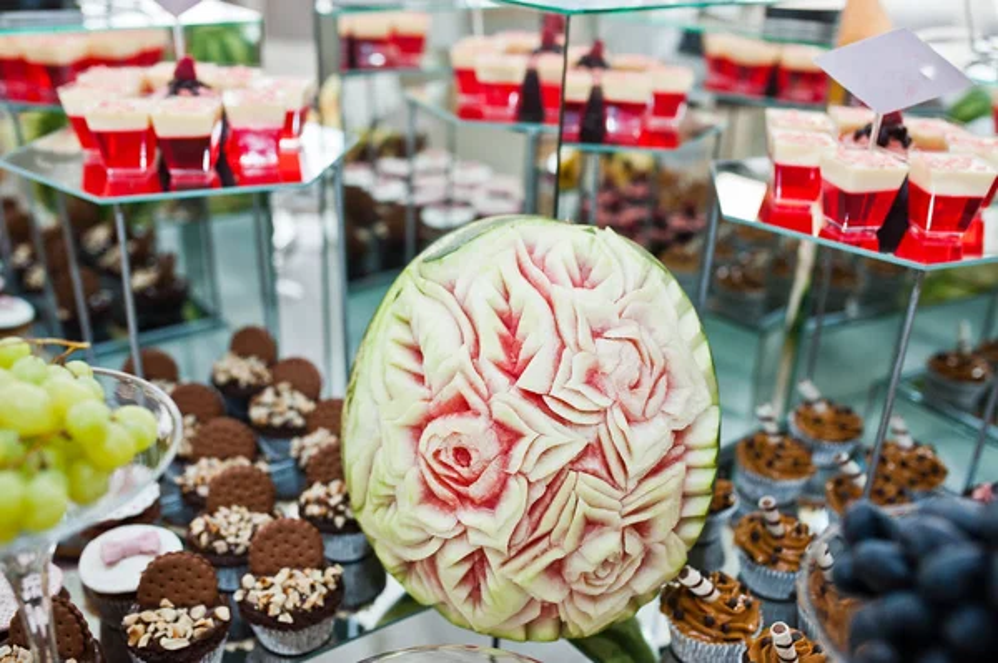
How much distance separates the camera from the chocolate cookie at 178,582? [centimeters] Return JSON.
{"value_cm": 86.9}
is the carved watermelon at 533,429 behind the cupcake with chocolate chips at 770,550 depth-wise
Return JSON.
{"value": false}
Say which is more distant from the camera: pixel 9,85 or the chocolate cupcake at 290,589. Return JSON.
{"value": "pixel 9,85"}
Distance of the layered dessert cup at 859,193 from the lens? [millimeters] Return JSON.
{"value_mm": 870}
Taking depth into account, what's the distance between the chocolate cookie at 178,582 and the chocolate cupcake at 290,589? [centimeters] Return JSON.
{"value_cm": 6.9}
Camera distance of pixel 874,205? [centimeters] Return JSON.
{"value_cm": 87.8}
